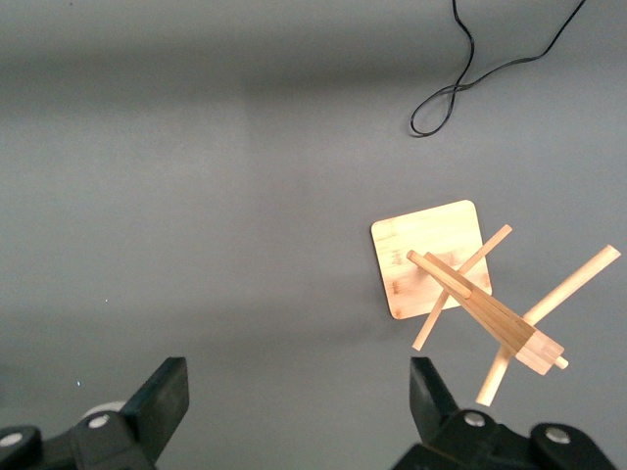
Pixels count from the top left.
If you stretched a string from pixel <89, 151> straight to pixel <341, 341>, how long would it be? Tell me briefly. -> About 20 inches, straight-line.
If you stretched a string from pixel <486, 23> straight to pixel <256, 282>, how long would it be? Tell me briefly. -> About 21 inches, straight-line.
If you stretched a string from pixel <511, 239> straight to pixel <122, 126>, how long would it be? Tell me briefly. -> About 25 inches, straight-line.
Is pixel <122, 126> less than 50 inches out from the lens? Yes or no? -> Yes.
How much distance separates the camera from pixel <89, 151>? Tell me briefly. -> It's 24 inches away.
Can you tell how far pixel <486, 23> is from the camera? Tell me briefly. -> Roughly 22 inches from the viewpoint.
Checking: how far is pixel <511, 239> from my camera right now? Tell me briefly. -> 23 inches.
